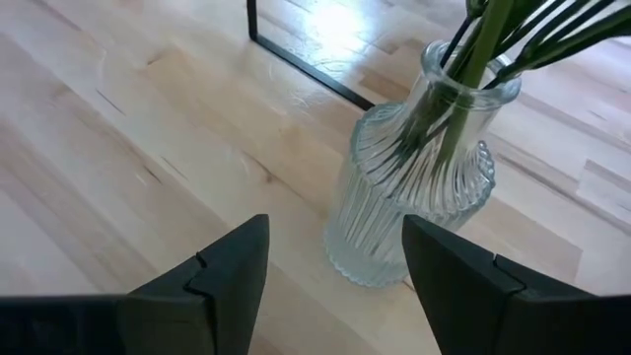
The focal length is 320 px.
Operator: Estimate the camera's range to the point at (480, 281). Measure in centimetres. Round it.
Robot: 7 centimetres
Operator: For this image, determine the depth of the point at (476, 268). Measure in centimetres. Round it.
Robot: 7 centimetres
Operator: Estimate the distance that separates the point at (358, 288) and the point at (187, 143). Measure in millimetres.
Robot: 151 millimetres
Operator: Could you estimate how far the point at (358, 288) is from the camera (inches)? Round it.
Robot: 7 inches
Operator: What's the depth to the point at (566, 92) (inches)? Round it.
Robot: 12 inches
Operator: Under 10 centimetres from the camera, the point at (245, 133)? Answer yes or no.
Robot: no
